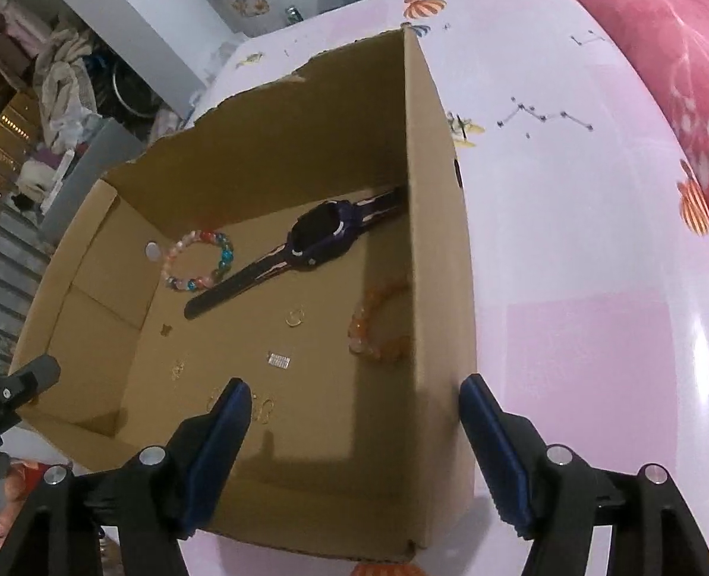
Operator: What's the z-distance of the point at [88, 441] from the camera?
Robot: Approx. 7.2 inches.
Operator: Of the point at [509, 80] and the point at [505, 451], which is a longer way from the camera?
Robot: The point at [509, 80].
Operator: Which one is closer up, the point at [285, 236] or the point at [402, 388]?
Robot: The point at [402, 388].
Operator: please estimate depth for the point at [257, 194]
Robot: Approx. 10.8 inches.
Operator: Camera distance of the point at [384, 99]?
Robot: Approx. 7.8 inches.
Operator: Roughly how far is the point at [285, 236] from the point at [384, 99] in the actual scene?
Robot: Approx. 4.9 inches.
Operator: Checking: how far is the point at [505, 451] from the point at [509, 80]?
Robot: Approx. 11.8 inches.
